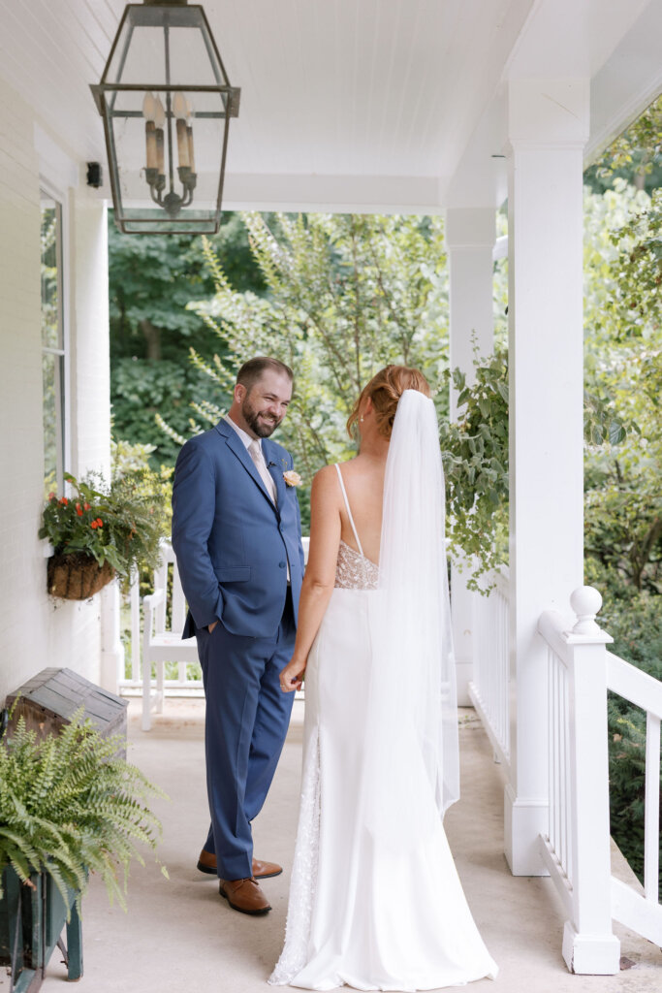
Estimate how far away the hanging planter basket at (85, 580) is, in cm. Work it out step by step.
Endpoints: (47, 575), (115, 575)
True size ≈ 33.2 cm
Size in pixels = 115 - 47 = 68 px
Focal length ≈ 1020 px
Distance = focal length × true size / size in pixels = 1020 × 33.2 / 68 = 498.0 cm
